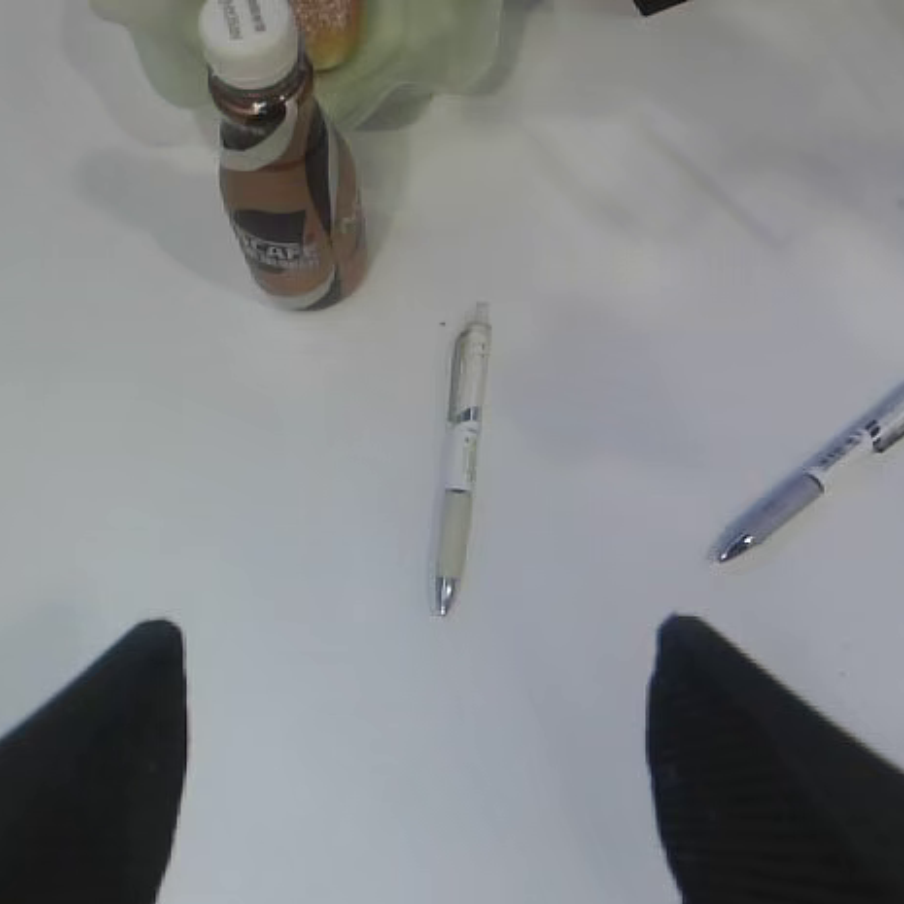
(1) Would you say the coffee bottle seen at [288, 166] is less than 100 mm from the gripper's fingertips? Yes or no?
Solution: no
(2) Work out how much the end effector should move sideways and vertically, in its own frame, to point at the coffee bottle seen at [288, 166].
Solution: left by 46 mm; up by 38 mm
